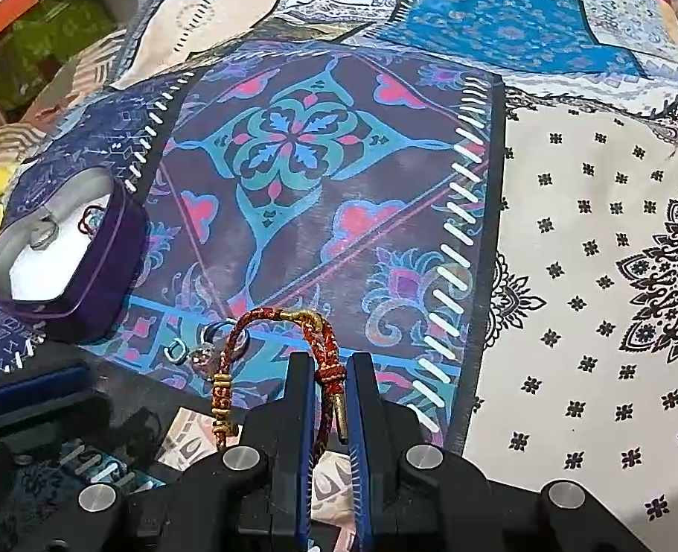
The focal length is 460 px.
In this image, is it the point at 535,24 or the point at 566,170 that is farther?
the point at 535,24

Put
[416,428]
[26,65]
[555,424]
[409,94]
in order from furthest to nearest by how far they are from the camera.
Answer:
[26,65], [409,94], [555,424], [416,428]

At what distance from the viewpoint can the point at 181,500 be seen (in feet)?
0.216

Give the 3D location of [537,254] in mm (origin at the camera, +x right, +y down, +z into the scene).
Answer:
(83, -8, 180)

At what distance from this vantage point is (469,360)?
17.0 cm

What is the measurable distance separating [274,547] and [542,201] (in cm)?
17.4

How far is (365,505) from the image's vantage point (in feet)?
0.238

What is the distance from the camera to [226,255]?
0.711 feet

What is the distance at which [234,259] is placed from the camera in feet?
0.704

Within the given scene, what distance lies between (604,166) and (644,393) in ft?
0.360

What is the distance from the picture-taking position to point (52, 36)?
1.218 metres

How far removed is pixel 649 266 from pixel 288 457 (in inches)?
6.26

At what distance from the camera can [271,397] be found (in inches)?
6.92

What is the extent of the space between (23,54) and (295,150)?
1567mm

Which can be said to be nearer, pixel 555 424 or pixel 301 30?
pixel 555 424

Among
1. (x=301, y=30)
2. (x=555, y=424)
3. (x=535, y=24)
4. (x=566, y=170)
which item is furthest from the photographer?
(x=535, y=24)

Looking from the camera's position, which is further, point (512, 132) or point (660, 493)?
point (512, 132)

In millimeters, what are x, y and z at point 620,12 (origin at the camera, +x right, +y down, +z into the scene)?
(352, -318, 419)

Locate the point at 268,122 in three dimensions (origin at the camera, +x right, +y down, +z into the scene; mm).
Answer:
(-38, -84, 240)

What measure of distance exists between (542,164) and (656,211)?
2.28 inches

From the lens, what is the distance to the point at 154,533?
2.48 inches

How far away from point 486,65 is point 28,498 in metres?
0.394

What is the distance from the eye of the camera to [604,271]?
167 mm
